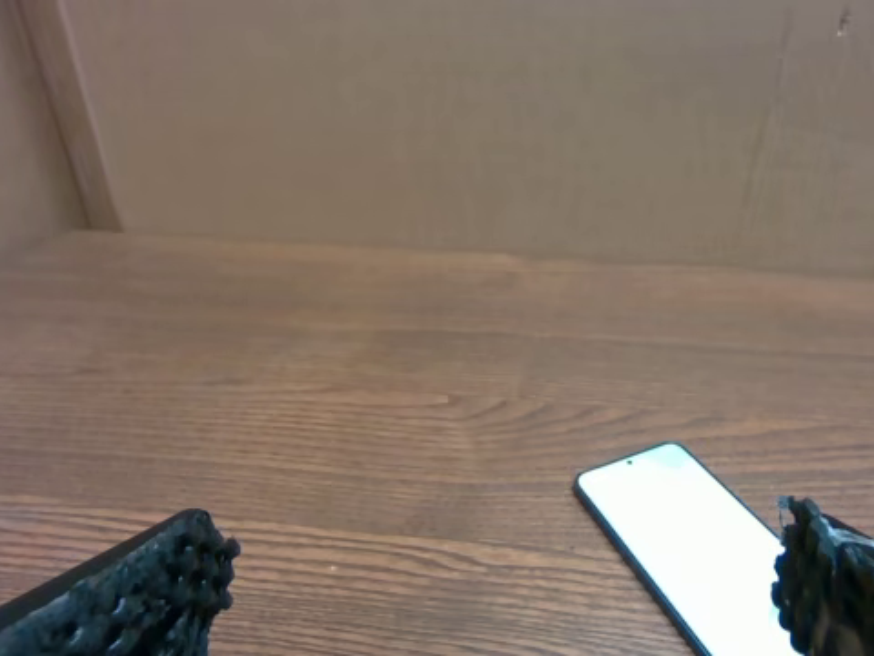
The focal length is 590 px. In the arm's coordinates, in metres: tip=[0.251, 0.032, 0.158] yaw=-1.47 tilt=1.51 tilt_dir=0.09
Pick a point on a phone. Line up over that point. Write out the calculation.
Phone: pixel (698, 547)
Where the gripper would land: below the image
Offset right in the image ~ 0.107 m
Offset up in the image ~ 0.139 m
Image right, in the arm's axes = (cos(yaw), sin(yaw)) = (cos(-1.47), sin(-1.47)) = (0.101, -0.995)
Image up, in the arm's axes = (-sin(yaw), cos(yaw)) = (0.995, 0.101)
Move = offset right * image right + offset up * image up = 0.107 * (0.101, -0.995) + 0.139 * (0.995, 0.101) = (0.149, -0.092) m
Goal = tip + move = (0.251, 0.032) + (0.149, -0.092) = (0.400, -0.060) m
Length of the move = sqrt(0.149**2 + (-0.092)**2) = 0.175 m
Lined up before moving (within 0.02 m)? 0.175 >= 0.02, so no
